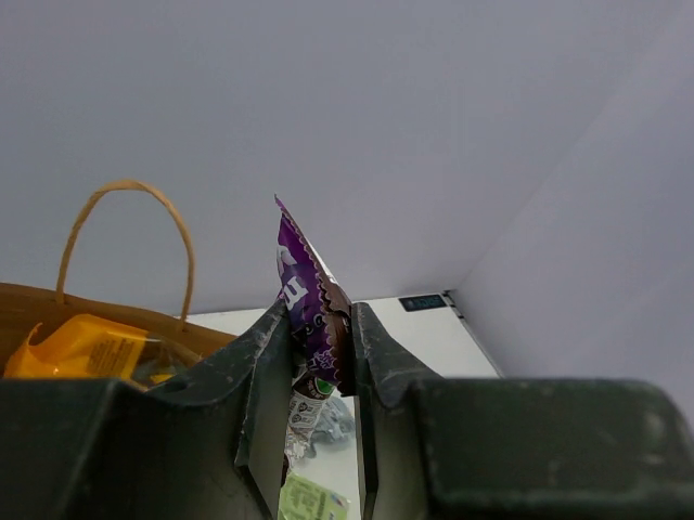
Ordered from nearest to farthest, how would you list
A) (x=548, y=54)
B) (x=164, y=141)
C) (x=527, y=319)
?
(x=164, y=141), (x=548, y=54), (x=527, y=319)

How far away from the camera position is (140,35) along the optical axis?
0.345 metres

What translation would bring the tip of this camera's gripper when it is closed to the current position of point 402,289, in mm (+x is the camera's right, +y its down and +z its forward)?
(126, 32, 655)

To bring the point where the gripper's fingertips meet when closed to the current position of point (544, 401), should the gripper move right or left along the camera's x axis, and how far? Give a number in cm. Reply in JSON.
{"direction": "right", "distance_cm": 2.1}

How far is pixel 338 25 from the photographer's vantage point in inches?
16.08

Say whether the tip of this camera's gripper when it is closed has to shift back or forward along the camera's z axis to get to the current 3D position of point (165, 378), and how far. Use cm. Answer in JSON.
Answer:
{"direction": "forward", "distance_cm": 14.8}

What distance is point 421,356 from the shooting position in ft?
2.359

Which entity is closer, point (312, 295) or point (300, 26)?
point (312, 295)

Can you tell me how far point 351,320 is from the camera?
125 millimetres

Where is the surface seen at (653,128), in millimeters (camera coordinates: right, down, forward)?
(441, -191, 590)

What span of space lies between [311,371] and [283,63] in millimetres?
365

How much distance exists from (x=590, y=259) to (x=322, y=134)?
1.552 ft

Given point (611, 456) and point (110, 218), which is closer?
point (611, 456)

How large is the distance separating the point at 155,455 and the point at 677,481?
47mm

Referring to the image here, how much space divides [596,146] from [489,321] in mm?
358

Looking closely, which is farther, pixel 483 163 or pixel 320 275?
pixel 483 163

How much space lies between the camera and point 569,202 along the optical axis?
69.1 cm

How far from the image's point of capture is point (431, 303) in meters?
0.832

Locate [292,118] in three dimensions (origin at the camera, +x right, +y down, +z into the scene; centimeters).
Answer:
(-5.0, -15.7, 45.8)

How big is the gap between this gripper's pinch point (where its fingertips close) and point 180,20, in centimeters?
32.2

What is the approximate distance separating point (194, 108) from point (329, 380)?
36.1 centimetres

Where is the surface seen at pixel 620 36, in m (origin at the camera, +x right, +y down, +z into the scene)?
(0.376, -0.304, 0.561)

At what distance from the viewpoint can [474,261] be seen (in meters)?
0.836

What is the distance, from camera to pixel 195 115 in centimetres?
41.1

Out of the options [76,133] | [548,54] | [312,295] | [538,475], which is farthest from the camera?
[548,54]

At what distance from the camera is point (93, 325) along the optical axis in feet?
0.904

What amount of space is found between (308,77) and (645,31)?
48.5 cm
